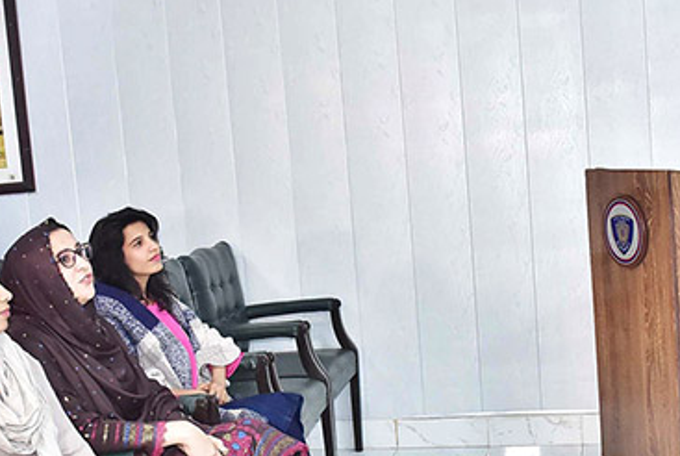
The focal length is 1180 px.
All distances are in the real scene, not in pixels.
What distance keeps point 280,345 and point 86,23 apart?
5.68 feet

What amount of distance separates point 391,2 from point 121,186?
1.51 m

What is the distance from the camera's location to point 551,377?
17.0 feet

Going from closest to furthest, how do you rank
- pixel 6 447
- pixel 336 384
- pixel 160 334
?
pixel 6 447 < pixel 160 334 < pixel 336 384

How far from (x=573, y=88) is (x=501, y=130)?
0.35 metres

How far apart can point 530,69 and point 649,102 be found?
51cm

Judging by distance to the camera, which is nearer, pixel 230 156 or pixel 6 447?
pixel 6 447

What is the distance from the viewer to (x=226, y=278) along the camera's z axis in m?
5.19

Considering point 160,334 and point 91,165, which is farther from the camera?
point 91,165

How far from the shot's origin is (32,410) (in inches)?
108

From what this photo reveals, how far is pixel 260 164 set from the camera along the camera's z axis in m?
5.41

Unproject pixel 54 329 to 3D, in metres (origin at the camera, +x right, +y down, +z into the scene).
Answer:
(-0.79, 0.28, 3.26)

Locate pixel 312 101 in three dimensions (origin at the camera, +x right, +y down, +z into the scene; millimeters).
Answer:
(-123, -559, 5331)

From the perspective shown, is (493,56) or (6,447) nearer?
(6,447)

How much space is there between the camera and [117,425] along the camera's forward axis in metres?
3.16

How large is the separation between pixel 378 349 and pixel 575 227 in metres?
1.03

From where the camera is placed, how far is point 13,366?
2.82 meters

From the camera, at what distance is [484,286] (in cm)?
521

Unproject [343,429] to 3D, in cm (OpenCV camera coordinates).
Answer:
(2, 93, 542)

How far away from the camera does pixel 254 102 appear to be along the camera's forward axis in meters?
5.39

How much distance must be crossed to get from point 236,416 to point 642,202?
62.6 inches

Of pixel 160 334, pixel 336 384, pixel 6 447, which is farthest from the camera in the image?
pixel 336 384

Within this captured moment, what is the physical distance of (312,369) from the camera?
4.67 meters
